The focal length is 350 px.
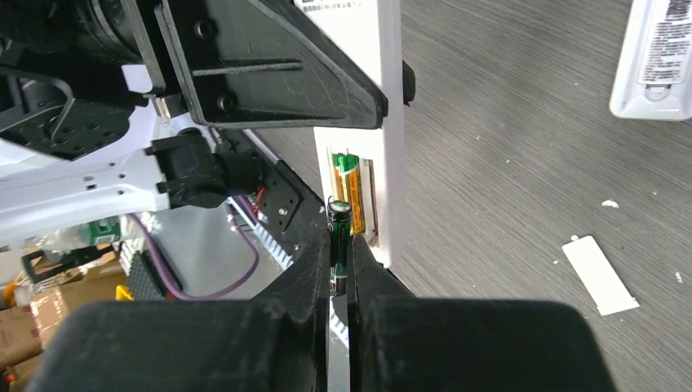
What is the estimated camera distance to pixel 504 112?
31.0 centimetres

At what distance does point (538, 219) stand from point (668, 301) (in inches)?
4.02

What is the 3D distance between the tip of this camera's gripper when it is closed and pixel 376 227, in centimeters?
2.0

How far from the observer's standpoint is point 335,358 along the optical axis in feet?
0.326

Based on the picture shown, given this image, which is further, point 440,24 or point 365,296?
point 440,24

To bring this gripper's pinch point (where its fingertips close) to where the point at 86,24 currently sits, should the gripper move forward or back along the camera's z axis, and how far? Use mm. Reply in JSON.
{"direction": "forward", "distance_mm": 25}

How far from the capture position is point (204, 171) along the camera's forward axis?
41.8 cm

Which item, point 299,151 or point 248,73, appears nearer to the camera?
point 248,73

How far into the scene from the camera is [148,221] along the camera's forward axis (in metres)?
0.779

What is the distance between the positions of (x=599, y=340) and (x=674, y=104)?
18.7 cm

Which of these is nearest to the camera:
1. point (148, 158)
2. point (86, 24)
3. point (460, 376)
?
point (460, 376)

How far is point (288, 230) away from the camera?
0.498 m

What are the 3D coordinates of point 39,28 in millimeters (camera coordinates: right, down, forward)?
(-153, -83, 173)

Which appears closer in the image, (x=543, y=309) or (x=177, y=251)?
(x=543, y=309)

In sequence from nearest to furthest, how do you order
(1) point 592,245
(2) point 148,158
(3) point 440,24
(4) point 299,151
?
(1) point 592,245, (3) point 440,24, (2) point 148,158, (4) point 299,151

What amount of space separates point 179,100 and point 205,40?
29 millimetres

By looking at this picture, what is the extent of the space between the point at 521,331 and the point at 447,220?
1.094 ft

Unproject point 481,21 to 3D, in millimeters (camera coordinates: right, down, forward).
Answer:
(119, -157, 313)

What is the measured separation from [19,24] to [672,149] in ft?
1.290

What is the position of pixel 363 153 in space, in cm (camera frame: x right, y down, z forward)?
(0.6, -1.8, 14.6)

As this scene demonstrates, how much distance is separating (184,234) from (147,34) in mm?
620

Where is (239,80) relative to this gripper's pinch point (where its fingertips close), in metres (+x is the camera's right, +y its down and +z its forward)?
(-0.043, -0.067, 0.000)

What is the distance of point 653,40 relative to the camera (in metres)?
0.229

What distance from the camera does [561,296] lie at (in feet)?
0.980

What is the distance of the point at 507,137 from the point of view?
0.311 m

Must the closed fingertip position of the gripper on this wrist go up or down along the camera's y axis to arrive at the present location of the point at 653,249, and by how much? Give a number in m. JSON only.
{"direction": "down", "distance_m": 0.022}

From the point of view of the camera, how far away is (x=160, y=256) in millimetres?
765
